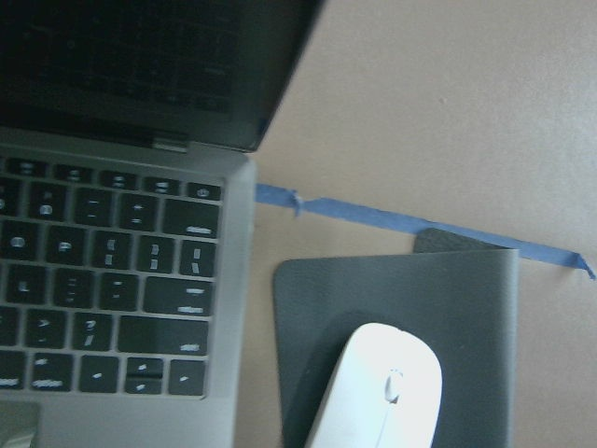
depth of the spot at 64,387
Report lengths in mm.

193

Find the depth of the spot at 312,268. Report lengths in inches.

9

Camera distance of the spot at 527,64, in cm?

27

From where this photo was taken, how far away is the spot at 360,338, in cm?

22

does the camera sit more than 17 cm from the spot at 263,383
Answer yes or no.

Yes

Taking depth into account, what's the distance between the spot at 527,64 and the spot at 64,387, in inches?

12

